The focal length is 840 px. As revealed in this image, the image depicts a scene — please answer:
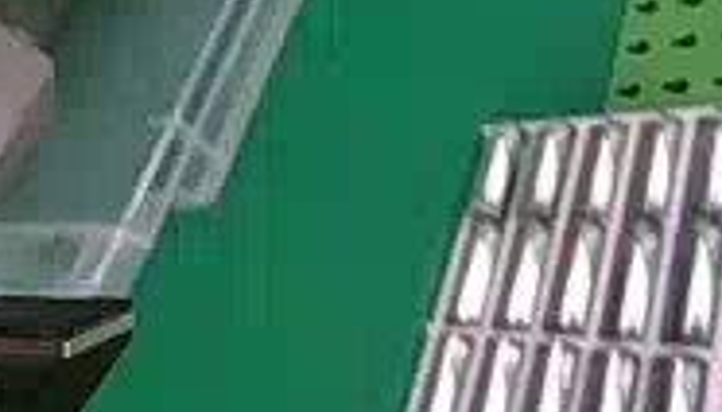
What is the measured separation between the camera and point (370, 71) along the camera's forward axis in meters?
0.579

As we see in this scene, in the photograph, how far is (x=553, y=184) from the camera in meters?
0.580

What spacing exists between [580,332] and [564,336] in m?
0.012

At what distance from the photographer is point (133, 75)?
352 mm

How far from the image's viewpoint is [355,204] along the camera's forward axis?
567 mm

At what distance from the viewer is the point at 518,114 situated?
0.692m

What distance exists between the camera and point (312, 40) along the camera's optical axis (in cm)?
54.4

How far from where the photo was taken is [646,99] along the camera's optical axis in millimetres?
752

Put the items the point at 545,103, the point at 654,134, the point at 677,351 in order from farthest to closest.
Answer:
the point at 545,103, the point at 654,134, the point at 677,351

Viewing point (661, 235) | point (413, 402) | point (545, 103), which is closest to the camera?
point (661, 235)

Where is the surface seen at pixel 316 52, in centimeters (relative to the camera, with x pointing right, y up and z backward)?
(-2.7, 10.0, -54.6)

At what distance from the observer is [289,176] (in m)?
0.530

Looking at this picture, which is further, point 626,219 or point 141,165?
point 626,219

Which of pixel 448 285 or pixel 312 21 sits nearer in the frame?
pixel 312 21

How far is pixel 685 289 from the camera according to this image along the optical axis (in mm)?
482

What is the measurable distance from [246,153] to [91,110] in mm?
155

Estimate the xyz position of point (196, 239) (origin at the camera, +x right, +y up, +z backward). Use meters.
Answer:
(-0.089, -0.017, -0.487)

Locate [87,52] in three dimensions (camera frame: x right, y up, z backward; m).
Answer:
(-0.121, 0.070, -0.392)

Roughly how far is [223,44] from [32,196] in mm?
99

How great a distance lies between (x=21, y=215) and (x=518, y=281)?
0.324 m

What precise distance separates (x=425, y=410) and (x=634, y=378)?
0.154 meters

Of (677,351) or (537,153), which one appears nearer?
(677,351)

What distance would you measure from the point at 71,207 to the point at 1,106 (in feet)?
0.144
